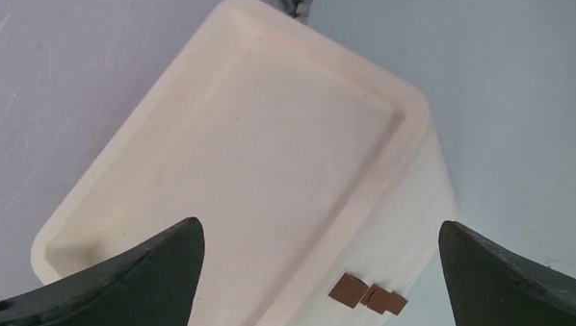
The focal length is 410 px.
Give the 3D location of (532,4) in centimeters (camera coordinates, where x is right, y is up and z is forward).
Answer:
(31.9, 20.8, 52.1)

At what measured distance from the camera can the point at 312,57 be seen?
12.26 inches

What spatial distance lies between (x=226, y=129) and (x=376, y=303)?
0.195m

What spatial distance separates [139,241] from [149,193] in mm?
39

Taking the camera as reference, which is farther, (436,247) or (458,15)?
(458,15)

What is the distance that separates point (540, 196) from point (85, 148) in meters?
0.492

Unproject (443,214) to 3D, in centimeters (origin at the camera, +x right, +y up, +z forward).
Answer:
(15.9, -5.3, 41.0)

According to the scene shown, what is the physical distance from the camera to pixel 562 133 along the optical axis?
44.8 cm

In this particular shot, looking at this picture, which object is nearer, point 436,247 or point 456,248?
point 456,248

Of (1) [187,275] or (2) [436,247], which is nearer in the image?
(1) [187,275]

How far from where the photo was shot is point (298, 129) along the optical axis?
310 mm

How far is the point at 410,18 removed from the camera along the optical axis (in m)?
0.595

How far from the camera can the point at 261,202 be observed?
30.3 centimetres

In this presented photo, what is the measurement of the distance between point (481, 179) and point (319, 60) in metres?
0.277

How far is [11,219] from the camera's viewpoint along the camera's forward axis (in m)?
0.391

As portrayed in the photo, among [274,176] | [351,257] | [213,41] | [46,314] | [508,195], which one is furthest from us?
[508,195]

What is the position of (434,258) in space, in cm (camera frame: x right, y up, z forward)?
(17.0, -11.0, 46.0)

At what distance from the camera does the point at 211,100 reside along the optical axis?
0.350 meters

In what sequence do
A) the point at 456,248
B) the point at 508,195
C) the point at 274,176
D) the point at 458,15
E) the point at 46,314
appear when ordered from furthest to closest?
the point at 458,15 → the point at 508,195 → the point at 274,176 → the point at 456,248 → the point at 46,314

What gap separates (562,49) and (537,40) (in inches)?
1.25

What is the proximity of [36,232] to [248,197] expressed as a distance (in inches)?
9.32

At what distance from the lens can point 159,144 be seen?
0.346 m

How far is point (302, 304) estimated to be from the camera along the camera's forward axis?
0.258m
